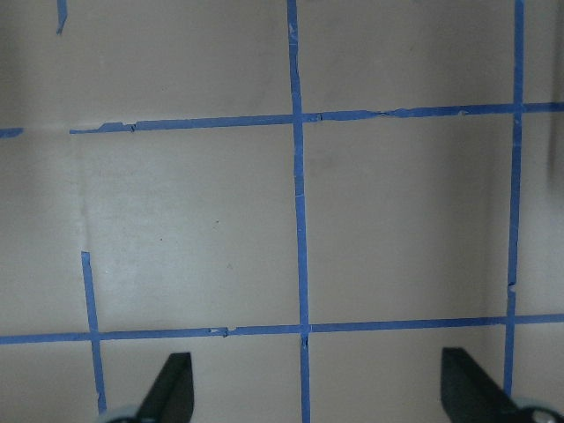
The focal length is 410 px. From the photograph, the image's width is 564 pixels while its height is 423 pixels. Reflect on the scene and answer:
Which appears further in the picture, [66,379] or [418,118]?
[66,379]

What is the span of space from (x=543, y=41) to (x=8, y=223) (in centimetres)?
62.1

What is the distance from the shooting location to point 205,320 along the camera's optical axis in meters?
0.475

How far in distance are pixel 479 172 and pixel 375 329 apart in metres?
0.213

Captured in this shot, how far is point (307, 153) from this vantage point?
44.9 cm

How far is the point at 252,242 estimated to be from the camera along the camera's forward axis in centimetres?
46.3

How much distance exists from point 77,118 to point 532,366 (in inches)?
23.43

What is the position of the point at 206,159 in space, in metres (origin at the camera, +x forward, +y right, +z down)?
(0.450, -0.089, -0.054)

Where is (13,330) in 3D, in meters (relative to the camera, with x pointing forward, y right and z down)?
(0.477, -0.322, 0.143)

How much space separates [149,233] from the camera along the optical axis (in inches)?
18.17

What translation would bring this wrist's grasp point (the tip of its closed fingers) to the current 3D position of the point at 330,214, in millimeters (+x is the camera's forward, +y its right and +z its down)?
(298, 38, -53)

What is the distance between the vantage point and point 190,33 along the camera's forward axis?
1.419 feet

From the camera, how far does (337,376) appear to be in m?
0.484

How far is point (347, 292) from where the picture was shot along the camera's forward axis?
47.0 centimetres

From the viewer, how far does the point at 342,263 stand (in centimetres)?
46.5

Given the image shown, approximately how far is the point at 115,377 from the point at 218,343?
0.430 feet

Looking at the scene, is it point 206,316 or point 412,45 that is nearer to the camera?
point 412,45

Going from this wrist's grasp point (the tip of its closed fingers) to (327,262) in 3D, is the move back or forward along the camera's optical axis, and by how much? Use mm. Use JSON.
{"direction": "forward", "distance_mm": 306}

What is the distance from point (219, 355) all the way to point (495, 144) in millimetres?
394

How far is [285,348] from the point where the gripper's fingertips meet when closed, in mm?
337

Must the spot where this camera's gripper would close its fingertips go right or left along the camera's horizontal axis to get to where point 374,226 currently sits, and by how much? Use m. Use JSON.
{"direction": "right", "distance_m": 0.088}

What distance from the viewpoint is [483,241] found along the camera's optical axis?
0.461 metres

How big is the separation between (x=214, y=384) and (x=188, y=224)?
0.196m

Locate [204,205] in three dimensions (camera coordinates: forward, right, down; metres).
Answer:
(0.457, -0.093, -0.003)

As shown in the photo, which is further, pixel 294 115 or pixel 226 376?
pixel 226 376
